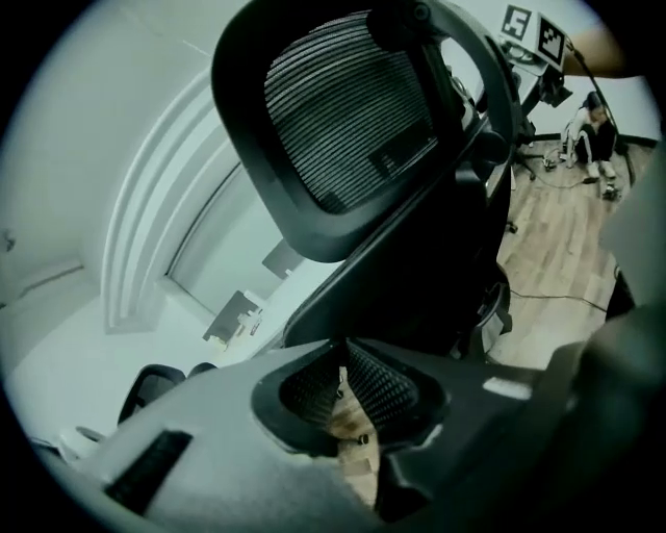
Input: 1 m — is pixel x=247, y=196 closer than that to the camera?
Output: No.
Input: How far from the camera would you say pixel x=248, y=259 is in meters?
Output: About 1.42 m.
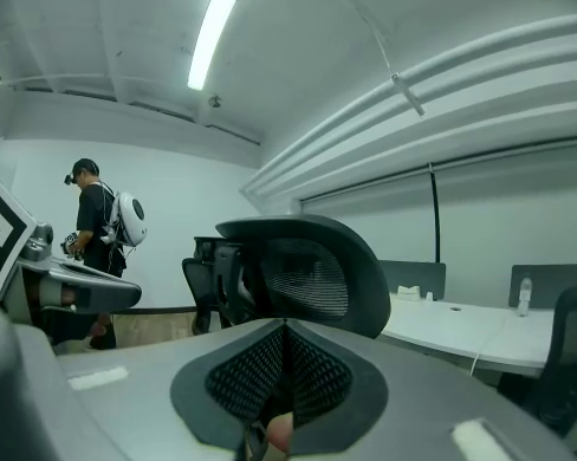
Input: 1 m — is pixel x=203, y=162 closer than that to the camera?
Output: No.
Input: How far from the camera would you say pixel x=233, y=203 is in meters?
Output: About 2.84 m.
